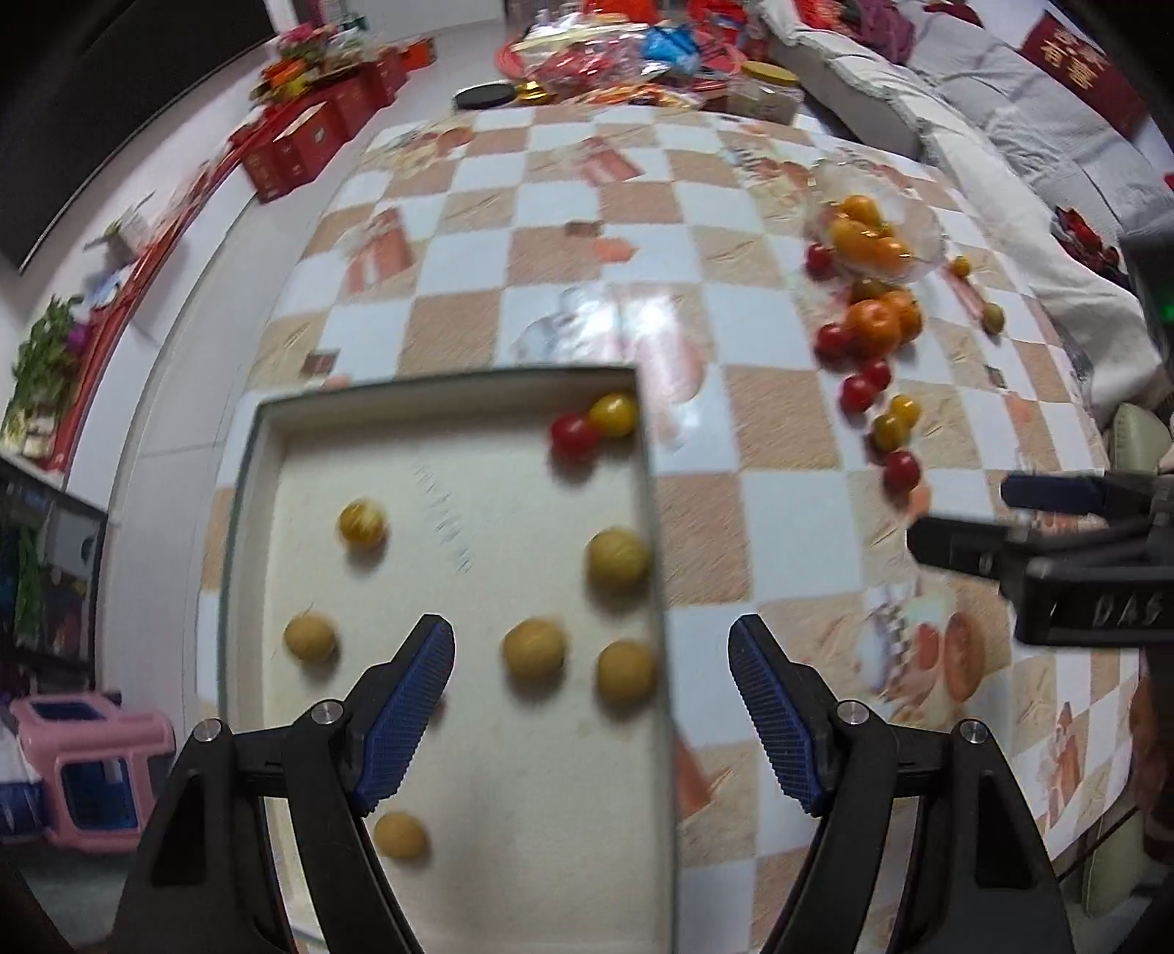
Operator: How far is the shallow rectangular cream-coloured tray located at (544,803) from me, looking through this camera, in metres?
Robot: The camera is 0.168 m from the shallow rectangular cream-coloured tray located at (544,803).
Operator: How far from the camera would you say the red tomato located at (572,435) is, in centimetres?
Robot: The red tomato located at (572,435) sits about 20.5 cm away.
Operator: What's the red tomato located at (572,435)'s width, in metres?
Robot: About 0.022 m, judging by the image.
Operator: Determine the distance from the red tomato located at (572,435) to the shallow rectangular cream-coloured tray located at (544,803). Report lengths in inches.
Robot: ~6.6 in
